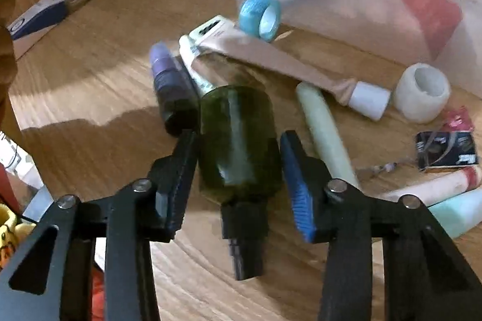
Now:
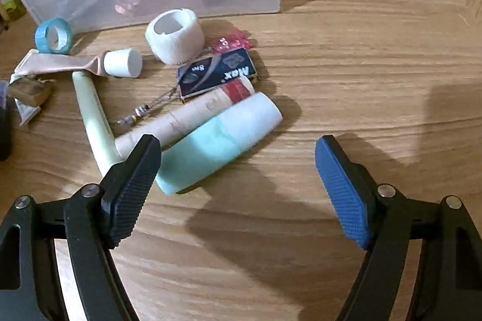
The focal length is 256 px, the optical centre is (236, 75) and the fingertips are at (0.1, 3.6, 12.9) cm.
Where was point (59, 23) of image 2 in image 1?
[275, 8]
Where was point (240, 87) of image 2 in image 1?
[474, 177]
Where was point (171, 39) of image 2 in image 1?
[433, 102]
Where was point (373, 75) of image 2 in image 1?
out of view
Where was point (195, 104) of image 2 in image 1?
[446, 181]
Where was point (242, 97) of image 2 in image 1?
[473, 187]
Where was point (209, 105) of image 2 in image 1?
[456, 188]
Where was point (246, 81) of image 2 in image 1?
[477, 172]
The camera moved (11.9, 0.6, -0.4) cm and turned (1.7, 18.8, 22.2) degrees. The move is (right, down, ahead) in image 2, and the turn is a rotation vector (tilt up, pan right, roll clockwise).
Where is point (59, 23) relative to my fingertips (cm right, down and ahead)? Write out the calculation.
Same point in image 1: (275, 8)
Lens distortion: too large to triangulate
Depth ~ 20.5 cm
Right of the camera ~ -17.5 cm
Down from the camera ~ -5.1 cm
Offset = (right, down, depth) - fingertips = (-17.5, -5.1, 20.5) - (0.1, 3.6, 12.9) = (-17.6, -8.7, 7.6) cm
Between the fingers? no
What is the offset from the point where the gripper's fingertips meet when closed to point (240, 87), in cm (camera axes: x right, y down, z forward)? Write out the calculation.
Same point in image 1: (474, 177)
Lens distortion: too large to triangulate
Depth ~ 13.9 cm
Right of the camera = (x - centre x) * depth / focal length = (240 - 236) * 13.9 / 256 = 0.2 cm
Down from the camera = (y - centre y) * depth / focal length = (87 - 75) * 13.9 / 256 = 0.7 cm
Offset = (right, down, depth) - fingertips = (0.2, 0.7, 13.9) - (0.1, 3.6, 12.9) = (0.1, -2.9, 1.0) cm
Between the fingers? no
